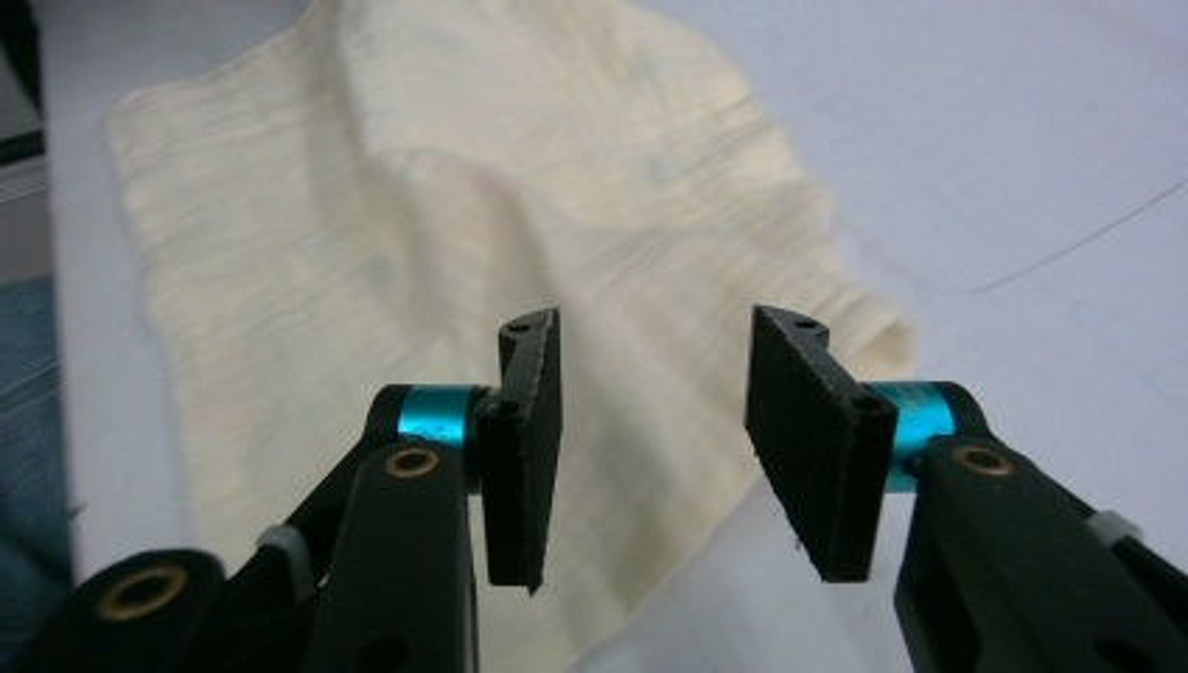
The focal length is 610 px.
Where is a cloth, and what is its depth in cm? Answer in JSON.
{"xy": [455, 164], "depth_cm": 24.1}
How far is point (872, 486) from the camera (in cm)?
7.2
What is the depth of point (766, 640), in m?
0.151
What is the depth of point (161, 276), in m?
0.220
